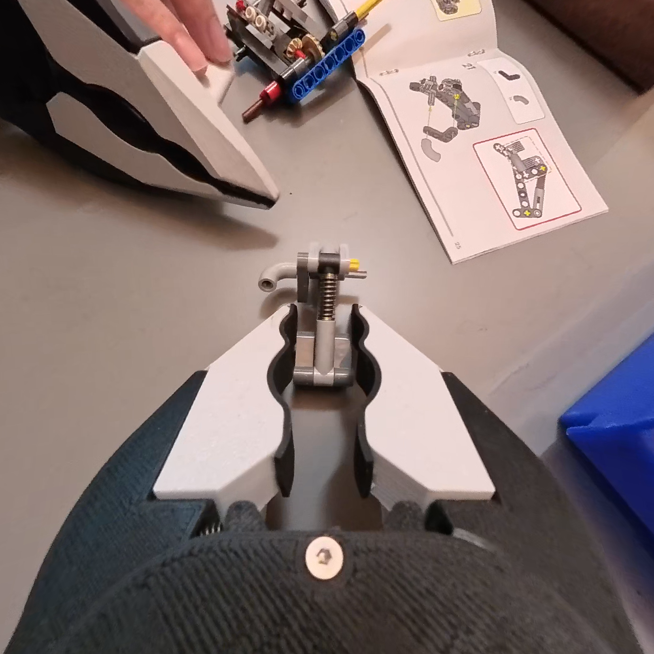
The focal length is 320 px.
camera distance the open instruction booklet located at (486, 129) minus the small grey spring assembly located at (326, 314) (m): 0.071
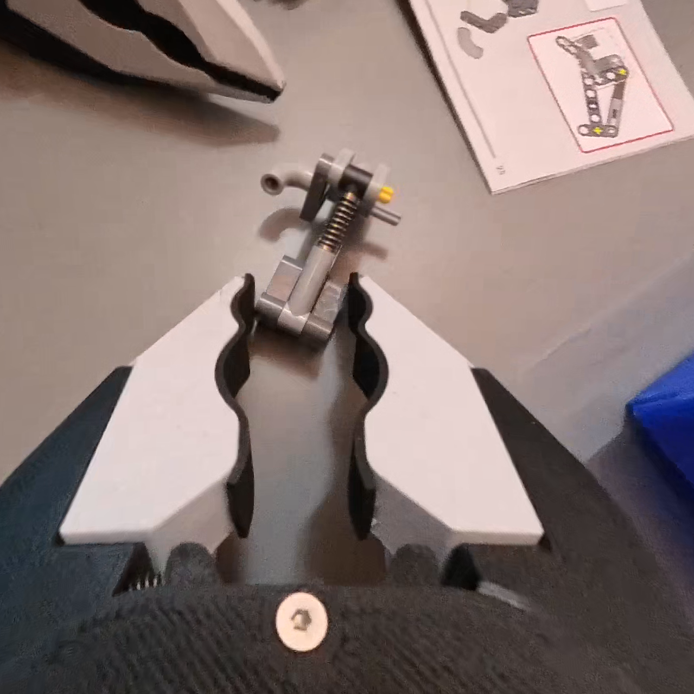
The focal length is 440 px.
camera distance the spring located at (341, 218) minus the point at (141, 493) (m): 0.062
